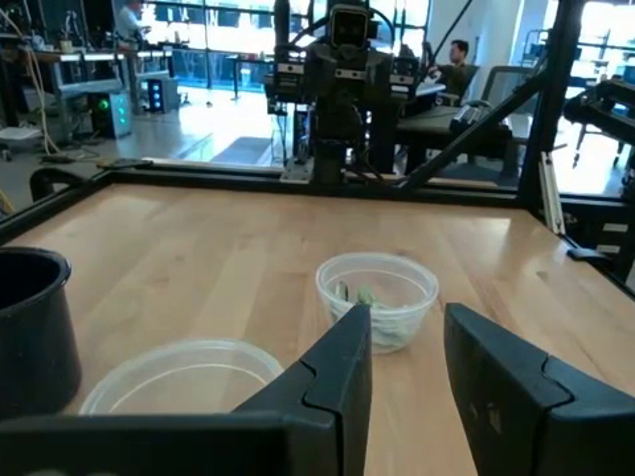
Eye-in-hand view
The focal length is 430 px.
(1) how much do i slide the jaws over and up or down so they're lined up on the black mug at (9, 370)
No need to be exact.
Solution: Translate 22 centimetres to the left and 10 centimetres down.
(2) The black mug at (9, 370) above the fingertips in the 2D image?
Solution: No.
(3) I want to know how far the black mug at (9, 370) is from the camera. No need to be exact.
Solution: Maybe 25 centimetres.
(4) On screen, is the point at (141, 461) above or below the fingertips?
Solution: In the picture, the point at (141, 461) is below the fingertips.
